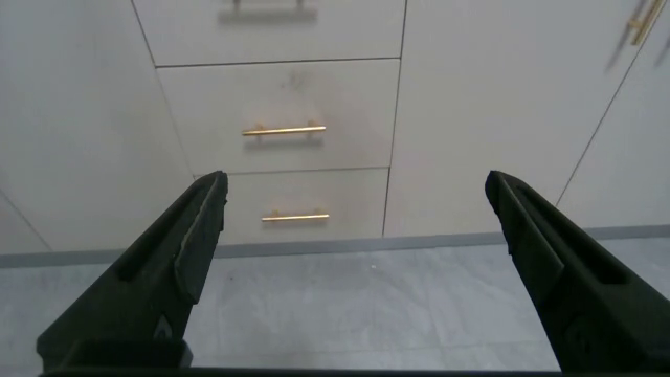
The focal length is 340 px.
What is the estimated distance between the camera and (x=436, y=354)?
0.731 metres

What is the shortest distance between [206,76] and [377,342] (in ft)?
2.101

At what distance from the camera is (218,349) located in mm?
742

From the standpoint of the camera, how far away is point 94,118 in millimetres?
629

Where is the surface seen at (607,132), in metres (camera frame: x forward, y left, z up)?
(0.691, -0.559, 0.110)

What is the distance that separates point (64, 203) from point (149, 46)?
0.470m

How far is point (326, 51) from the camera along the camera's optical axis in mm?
564

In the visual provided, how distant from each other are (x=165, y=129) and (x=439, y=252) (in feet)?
2.349

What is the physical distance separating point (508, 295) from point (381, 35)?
0.669 meters

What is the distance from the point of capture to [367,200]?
0.792 metres

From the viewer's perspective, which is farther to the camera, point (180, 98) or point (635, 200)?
point (635, 200)

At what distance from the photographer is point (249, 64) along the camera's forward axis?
57.1 cm

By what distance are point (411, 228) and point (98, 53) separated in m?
0.735

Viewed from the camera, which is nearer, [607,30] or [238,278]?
[607,30]

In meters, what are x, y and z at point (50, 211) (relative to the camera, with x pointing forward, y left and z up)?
(0.784, 0.656, -0.058)

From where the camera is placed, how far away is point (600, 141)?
2.309 feet

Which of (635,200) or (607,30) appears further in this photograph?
(635,200)

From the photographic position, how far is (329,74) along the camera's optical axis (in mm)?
590

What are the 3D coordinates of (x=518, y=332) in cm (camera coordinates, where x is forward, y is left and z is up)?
(75.8, -41.4, -32.8)

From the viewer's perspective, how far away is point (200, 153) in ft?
2.247

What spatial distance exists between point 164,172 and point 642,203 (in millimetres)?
1132
